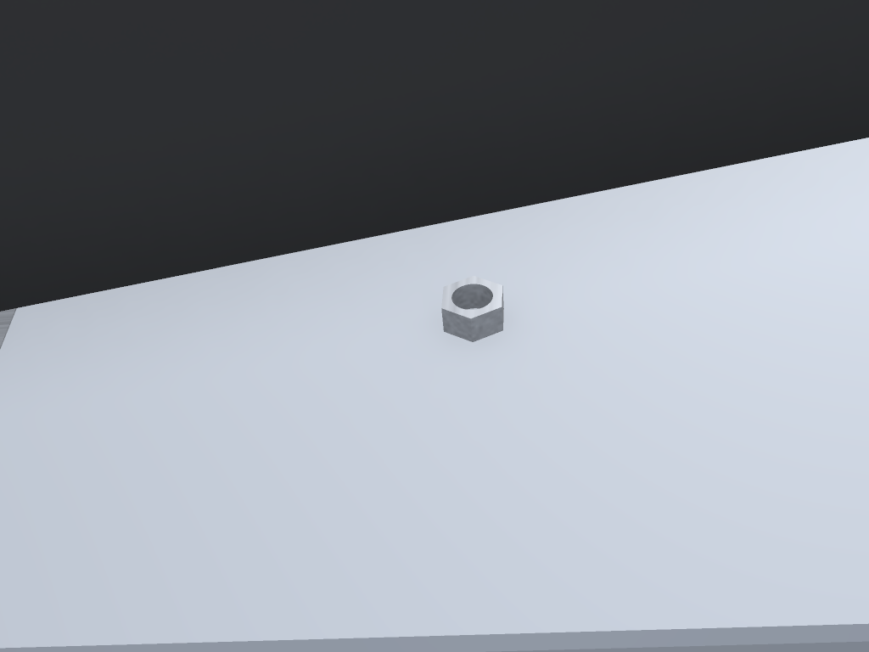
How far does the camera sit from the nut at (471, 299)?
26.9 cm
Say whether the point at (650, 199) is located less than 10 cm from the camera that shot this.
no
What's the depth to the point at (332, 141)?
27.5 cm
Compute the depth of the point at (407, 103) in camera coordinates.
27.4 cm
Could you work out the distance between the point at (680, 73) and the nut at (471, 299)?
7.4 cm
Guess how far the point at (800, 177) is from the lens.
30.0 cm
